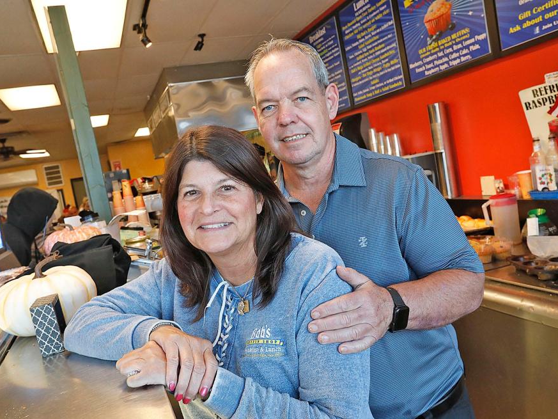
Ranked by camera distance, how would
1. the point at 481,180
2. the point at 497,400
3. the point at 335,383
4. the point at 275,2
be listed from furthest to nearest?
the point at 275,2 > the point at 481,180 > the point at 497,400 > the point at 335,383

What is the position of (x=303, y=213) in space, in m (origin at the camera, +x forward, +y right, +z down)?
(1.59, 0.08, 0.01)

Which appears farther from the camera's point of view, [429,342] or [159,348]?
[429,342]

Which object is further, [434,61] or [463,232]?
[434,61]

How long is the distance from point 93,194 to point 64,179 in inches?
493

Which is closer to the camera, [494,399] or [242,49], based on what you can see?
[494,399]

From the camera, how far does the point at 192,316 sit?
4.04 ft

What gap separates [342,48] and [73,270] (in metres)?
3.45

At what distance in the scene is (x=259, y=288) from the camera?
3.65 ft

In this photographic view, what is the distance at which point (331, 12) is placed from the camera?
4.17 meters

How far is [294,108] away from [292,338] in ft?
2.67

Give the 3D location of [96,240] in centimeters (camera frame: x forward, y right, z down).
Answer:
(160, -61, 10)

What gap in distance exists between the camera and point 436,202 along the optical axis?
1.40m

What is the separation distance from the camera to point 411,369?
1.33 meters

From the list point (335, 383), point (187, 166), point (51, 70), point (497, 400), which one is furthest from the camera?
point (51, 70)

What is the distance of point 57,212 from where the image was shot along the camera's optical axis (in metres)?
14.4

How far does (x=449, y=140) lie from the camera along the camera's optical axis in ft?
10.9

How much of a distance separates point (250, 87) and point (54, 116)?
21.8 feet

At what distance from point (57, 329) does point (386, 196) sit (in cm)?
94

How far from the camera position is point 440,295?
1311 mm

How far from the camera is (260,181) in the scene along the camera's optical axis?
1.20 meters

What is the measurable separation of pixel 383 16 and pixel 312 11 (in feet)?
2.68

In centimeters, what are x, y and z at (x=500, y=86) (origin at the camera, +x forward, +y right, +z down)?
(286, 133, -74)
